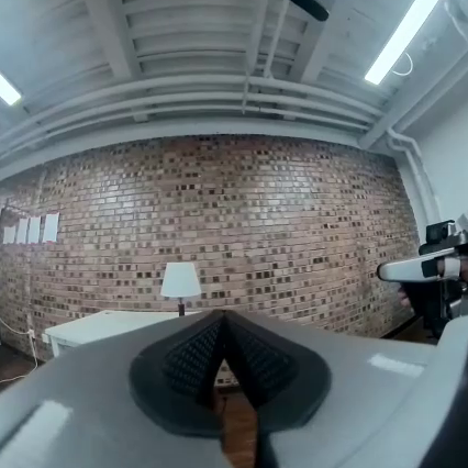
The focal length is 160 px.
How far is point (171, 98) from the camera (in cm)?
123.5
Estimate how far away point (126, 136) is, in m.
1.532
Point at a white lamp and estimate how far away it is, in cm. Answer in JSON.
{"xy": [181, 282], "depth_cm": 78.3}
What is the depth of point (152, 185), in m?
1.405
